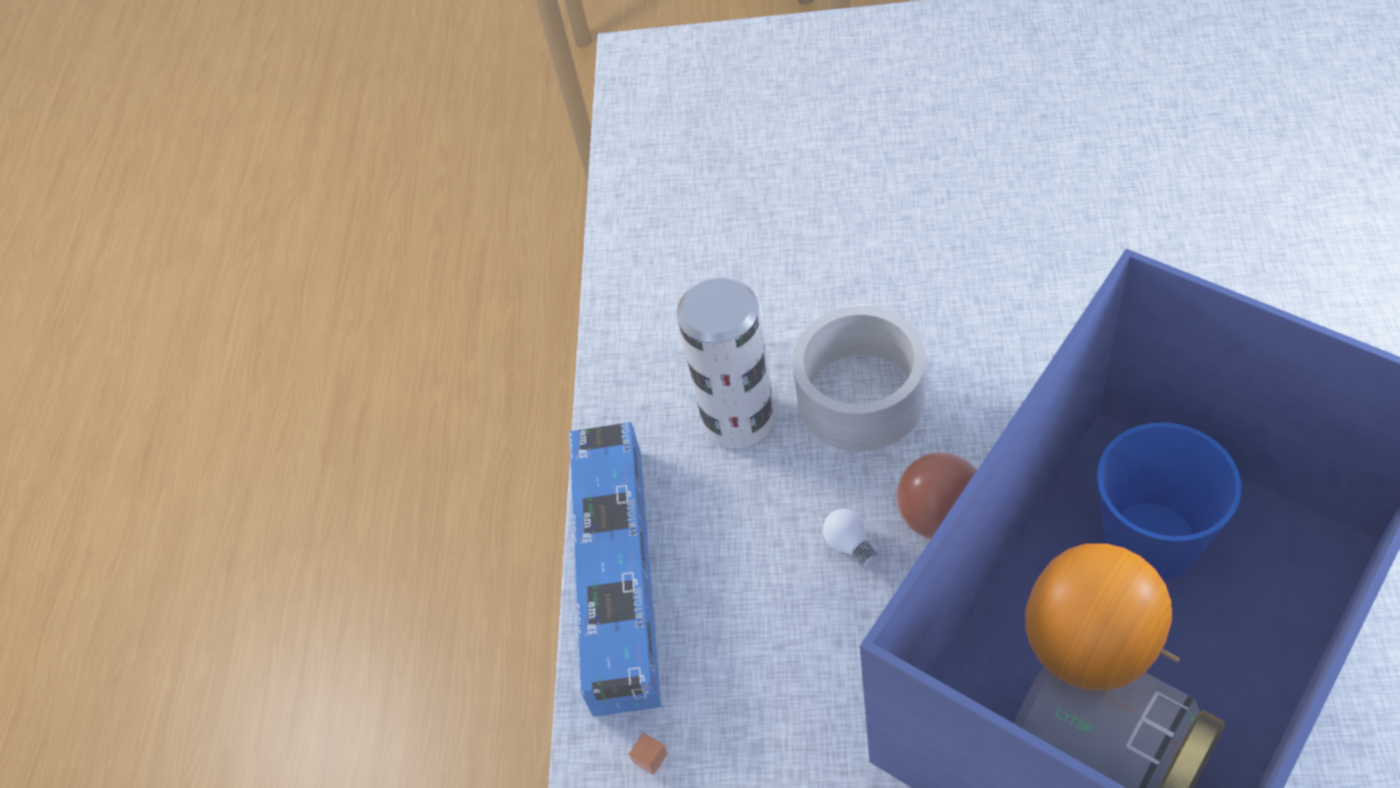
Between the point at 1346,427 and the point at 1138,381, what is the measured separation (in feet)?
0.430

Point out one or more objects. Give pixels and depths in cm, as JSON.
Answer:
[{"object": "can", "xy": [727, 361], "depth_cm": 87.8}]

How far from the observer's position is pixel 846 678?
33.88 inches

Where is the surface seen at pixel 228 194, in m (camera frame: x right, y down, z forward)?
(-0.761, -0.322, 2.205)

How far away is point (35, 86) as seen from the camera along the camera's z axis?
242.8 centimetres

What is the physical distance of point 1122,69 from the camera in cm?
113.0

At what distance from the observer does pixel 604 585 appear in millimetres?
875

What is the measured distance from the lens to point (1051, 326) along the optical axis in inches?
39.09

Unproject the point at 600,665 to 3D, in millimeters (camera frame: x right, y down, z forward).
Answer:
(-61, 168, 844)

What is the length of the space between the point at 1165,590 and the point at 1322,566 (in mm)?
204

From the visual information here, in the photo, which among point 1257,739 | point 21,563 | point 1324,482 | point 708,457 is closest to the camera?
point 1257,739

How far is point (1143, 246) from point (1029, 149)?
130mm

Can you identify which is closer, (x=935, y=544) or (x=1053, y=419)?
(x=935, y=544)

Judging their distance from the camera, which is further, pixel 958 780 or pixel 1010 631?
pixel 1010 631

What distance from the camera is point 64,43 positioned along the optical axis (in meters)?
2.488

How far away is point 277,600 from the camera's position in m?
1.762

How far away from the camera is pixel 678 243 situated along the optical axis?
108.6 centimetres

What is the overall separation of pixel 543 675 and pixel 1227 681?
98.6 centimetres
